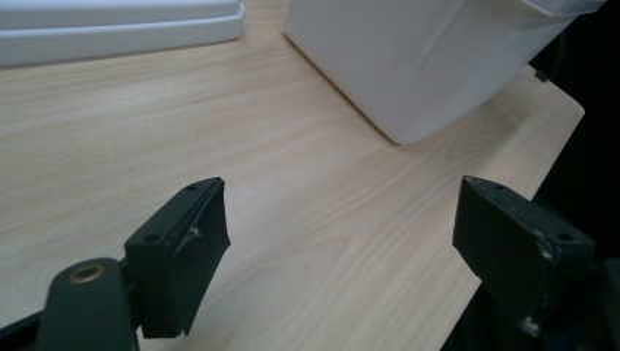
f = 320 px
depth of point x=389, y=309
No need to be exact. Answer: The camera is 17 cm from point x=389, y=309.
Give the depth of point x=338, y=288 relative to the camera. No need to be exact. Answer: Around 17 cm.
Guess how far point x=484, y=201 is from the lens. No need to be exact. Answer: It's about 8 cm away.
In this image, which is closer: point x=496, y=189 or point x=239, y=170? Answer: Looks like point x=496, y=189.
Depth check: which is nearer the camera, point x=418, y=122 or point x=553, y=89? Answer: Point x=418, y=122, by the look of it.
Taking depth into account, what's the distance between point x=484, y=201 and point x=338, y=288? No need to be exact. Answer: It's about 11 cm.
How distant is point x=553, y=89 from point x=496, y=189? No need to be exact. Answer: Close to 55 cm.
